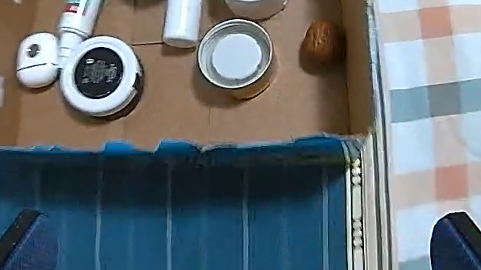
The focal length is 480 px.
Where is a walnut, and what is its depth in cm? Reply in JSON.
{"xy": [324, 44], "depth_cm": 38.6}
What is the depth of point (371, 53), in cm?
29.8
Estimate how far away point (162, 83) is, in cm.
42.8
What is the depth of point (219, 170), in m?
0.399
